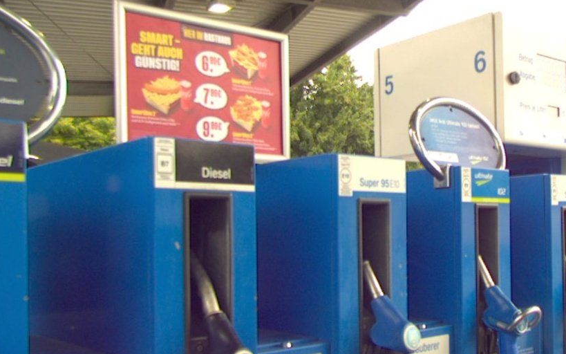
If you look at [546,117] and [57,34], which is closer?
[57,34]

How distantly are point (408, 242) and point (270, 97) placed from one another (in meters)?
0.50

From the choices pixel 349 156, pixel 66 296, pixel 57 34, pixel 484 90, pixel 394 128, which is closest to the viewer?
pixel 57 34

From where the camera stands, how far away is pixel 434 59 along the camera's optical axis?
80.7 inches

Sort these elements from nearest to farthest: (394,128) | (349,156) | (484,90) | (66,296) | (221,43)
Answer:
(221,43)
(394,128)
(349,156)
(484,90)
(66,296)

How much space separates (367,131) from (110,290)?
4.02 ft

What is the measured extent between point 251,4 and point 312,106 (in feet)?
1.09

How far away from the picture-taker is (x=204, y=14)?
1.39 m

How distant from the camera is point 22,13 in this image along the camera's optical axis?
1111mm

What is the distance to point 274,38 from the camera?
1.60m

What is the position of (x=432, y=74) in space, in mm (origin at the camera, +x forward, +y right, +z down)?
(2060, 452, -296)

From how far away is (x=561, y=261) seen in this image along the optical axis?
2.29 m

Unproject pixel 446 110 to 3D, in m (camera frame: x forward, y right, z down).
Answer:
(1.80, 0.43, -0.17)

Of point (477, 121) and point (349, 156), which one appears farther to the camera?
point (477, 121)

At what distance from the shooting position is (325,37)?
5.35ft

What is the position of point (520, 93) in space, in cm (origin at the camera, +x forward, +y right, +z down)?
(196, 69, -23)

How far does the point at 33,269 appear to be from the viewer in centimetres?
225

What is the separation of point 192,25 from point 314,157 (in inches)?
16.4

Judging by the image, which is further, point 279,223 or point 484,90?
point 484,90

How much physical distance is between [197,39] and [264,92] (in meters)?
0.27

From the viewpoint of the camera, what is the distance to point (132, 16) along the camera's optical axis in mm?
1515

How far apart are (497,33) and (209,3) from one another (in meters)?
0.79

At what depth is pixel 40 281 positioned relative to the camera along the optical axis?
7.51 ft
